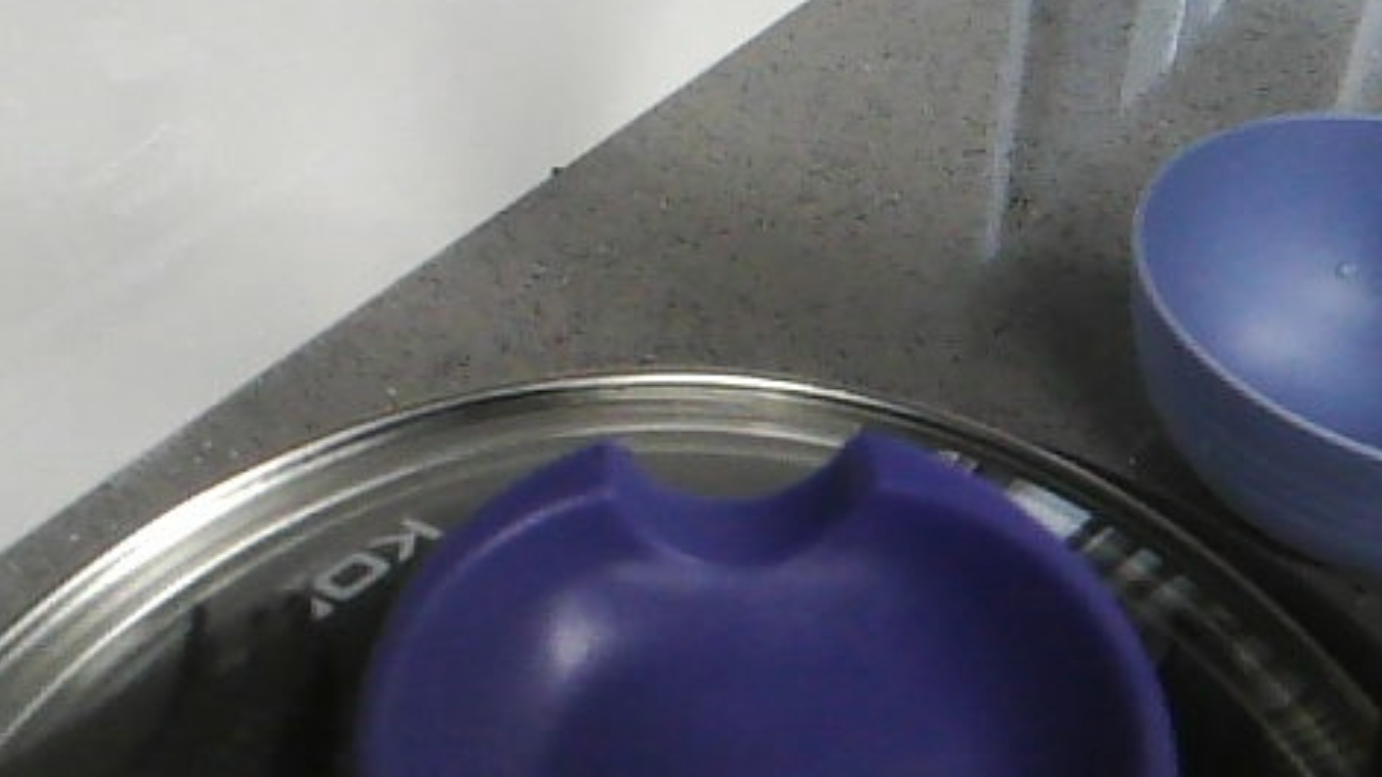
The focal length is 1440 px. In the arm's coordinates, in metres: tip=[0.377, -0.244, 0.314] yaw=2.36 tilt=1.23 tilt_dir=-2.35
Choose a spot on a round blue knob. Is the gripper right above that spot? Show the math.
Round blue knob: at (767, 766)
Going straight down, the gripper lands at: (864, 716)
Error right in the image: about -0.007 m
Error up in the image: about -0.004 m
Image right, in the arm's axes = (cos(yaw), sin(yaw)) = (cos(2.36), sin(2.36)) = (-0.710, 0.704)
Image up, in the arm's axes = (-sin(yaw), cos(yaw)) = (-0.704, -0.710)
Move = error right * image right + error up * image up = -0.007 * (-0.710, 0.704) + (-0.004) * (-0.704, -0.710) = (0.008, -0.002) m
Goal = tip + move = (0.377, -0.244) + (0.008, -0.002) = (0.385, -0.246) m
Distance to move = sqrt(0.008^2 + (-0.002)^2) = 0.008 m
Lined up (within 0.02 m)? 0.008 < 0.02, so yes
